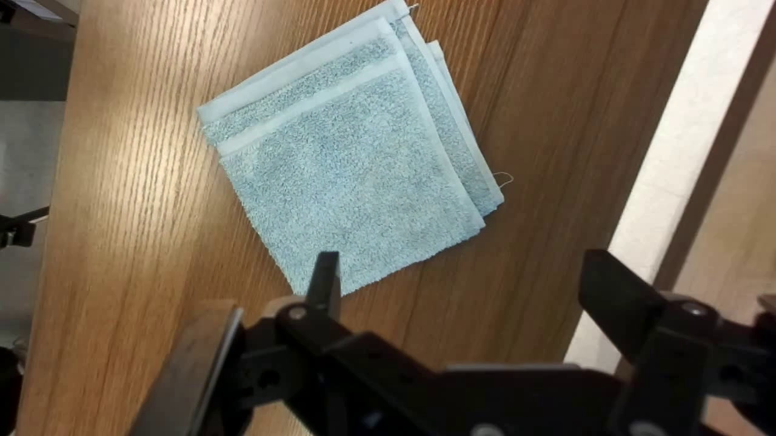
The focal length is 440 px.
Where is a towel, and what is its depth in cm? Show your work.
Pixel: (348, 188)
Opposite edges: (289, 61), (392, 272)
Span in pixels = sqrt((392 - 289)**2 + (272 - 61)**2) = 235 px
Real span ~ 17.6 cm
Depth = focal length * real span / span in pixels = 440 * 17.6 / 235 = 33.0 cm
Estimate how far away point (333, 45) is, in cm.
31.8
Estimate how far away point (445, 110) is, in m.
0.333
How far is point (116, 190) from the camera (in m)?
0.334
